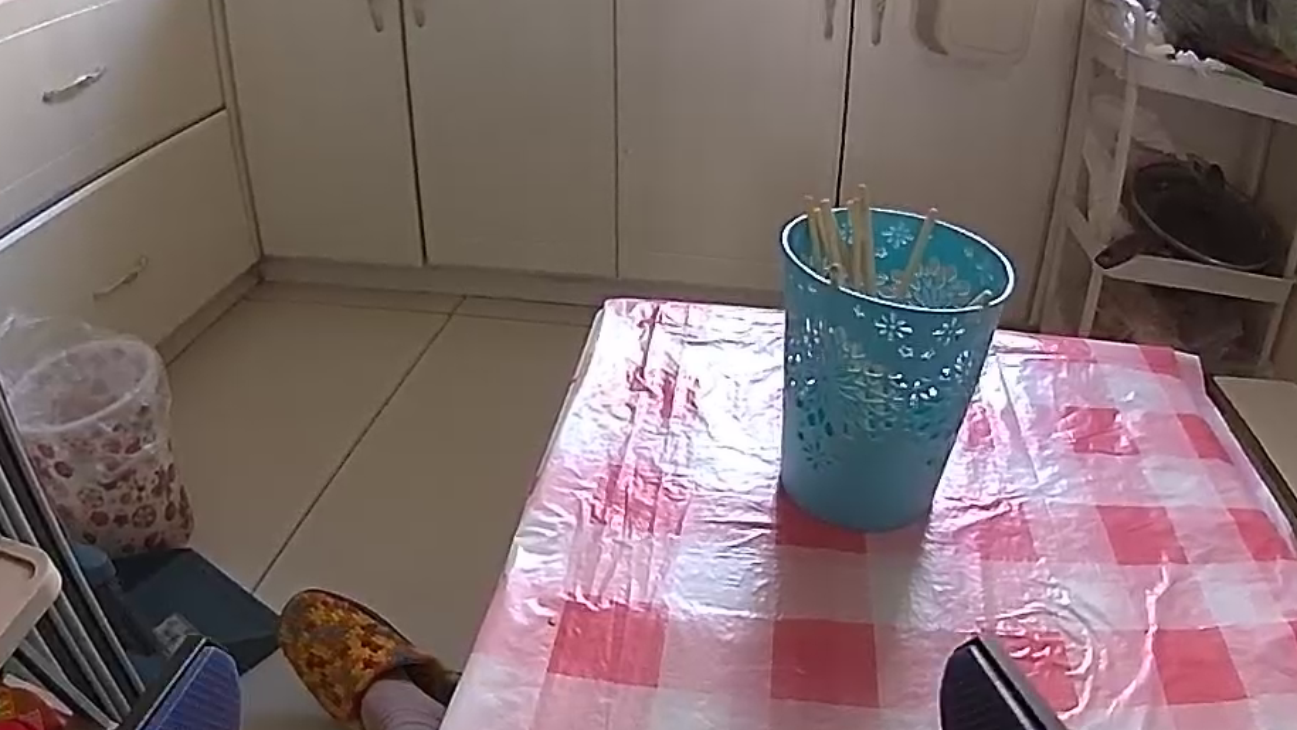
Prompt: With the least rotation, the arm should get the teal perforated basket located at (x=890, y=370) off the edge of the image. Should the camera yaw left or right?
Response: left

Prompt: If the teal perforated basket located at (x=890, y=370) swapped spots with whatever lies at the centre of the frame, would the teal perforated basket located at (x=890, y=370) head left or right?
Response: left

